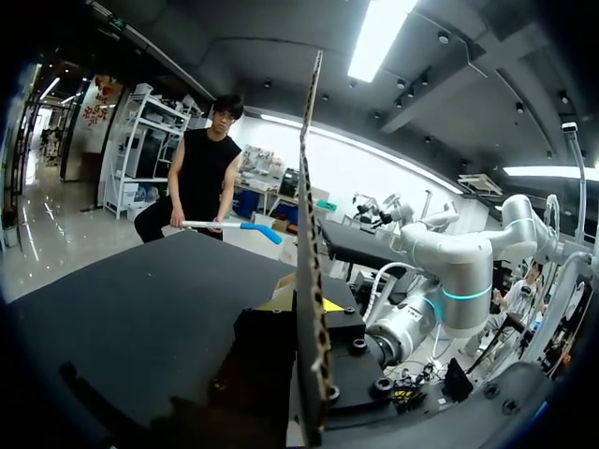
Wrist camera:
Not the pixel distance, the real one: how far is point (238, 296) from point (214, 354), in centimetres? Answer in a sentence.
Taking depth into account, point (238, 296) and point (214, 354) are 19.1 centimetres apart.
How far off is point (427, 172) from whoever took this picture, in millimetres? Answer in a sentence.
From the lens, point (427, 172) is about 4647 millimetres away.
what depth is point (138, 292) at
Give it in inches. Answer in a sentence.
In camera coordinates, point (138, 292) has a depth of 11.1 inches.
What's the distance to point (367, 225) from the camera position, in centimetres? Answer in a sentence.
From the lens, point (367, 225) is about 406.6 centimetres away.
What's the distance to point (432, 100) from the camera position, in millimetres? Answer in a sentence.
The distance between the lens and point (432, 100) is 2040 millimetres.
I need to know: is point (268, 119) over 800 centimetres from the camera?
No.
